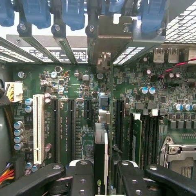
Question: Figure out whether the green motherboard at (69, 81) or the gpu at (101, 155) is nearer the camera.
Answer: the gpu

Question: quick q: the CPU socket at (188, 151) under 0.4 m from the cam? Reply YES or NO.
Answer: YES

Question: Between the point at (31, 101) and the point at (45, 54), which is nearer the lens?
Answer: the point at (45, 54)

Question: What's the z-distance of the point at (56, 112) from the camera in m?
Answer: approximately 0.199 m

